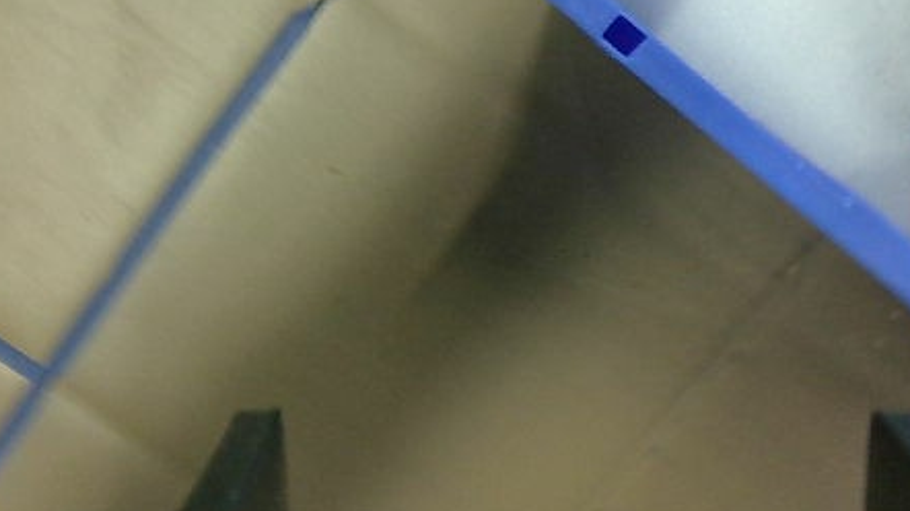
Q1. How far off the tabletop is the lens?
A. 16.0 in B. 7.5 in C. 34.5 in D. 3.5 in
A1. A. 16.0 in

